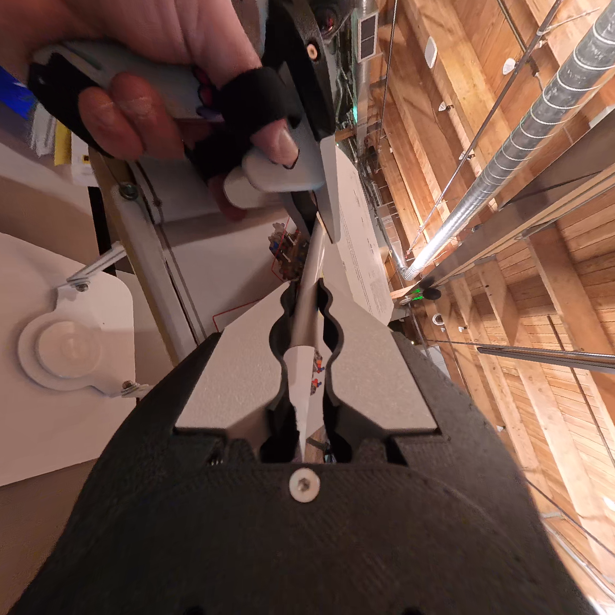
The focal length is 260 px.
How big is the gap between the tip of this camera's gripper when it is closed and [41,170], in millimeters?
393

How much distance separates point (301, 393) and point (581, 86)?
243.9 cm

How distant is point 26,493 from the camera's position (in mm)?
218

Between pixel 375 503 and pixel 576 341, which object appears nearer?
pixel 375 503

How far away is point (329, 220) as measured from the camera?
17.6 centimetres

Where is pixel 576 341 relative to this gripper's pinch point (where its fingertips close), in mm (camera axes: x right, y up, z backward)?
(2785, -365, -2520)

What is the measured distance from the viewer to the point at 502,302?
12.983 ft

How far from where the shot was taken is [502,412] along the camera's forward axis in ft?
16.179

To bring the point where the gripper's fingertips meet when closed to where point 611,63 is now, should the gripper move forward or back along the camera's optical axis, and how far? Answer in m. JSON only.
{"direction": "forward", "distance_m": 1.185}

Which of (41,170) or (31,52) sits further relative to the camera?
(41,170)

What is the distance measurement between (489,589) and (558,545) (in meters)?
6.684

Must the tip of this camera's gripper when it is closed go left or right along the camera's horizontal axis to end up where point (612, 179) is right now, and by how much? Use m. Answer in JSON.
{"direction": "right", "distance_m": 2.183}

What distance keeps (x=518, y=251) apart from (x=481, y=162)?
1.326 meters

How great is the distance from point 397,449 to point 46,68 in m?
0.194

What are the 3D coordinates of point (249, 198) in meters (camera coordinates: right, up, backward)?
(-0.040, 0.076, -0.179)

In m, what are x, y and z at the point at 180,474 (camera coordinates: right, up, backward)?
(-0.027, -0.035, -0.054)

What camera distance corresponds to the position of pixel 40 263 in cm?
27.8

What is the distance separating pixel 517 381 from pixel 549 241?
2858mm

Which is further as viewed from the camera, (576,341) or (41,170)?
(576,341)

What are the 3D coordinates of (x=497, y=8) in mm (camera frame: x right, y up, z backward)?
(1973, 3105, -2682)

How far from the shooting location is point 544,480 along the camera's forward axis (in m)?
4.663

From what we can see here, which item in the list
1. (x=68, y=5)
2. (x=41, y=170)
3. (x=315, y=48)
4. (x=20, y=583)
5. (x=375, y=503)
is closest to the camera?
(x=375, y=503)

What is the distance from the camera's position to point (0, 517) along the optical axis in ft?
0.657

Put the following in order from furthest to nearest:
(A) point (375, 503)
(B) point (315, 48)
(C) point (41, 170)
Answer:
(C) point (41, 170)
(B) point (315, 48)
(A) point (375, 503)

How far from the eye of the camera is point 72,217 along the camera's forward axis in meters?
0.335

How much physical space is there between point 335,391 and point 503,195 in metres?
4.041

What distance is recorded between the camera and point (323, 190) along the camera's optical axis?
0.543 feet
